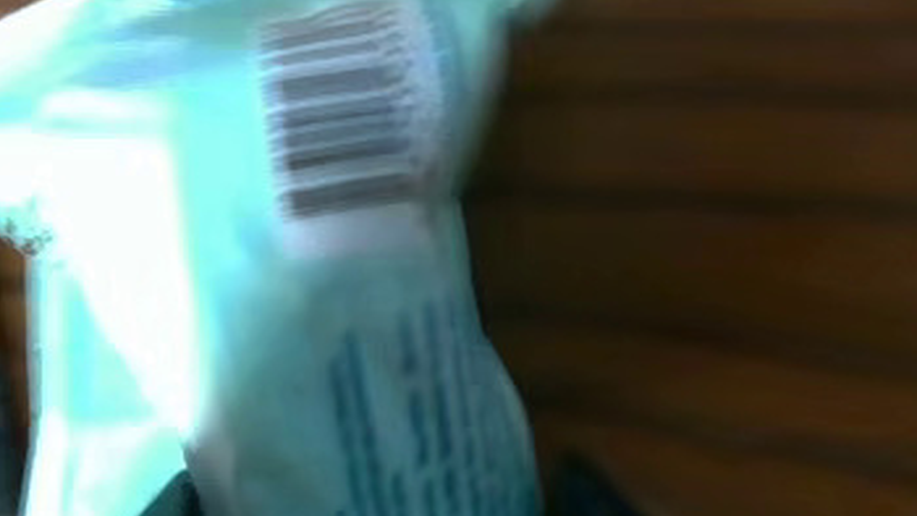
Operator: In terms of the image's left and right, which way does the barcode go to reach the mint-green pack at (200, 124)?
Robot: Left
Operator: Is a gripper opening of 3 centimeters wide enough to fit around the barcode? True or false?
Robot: True
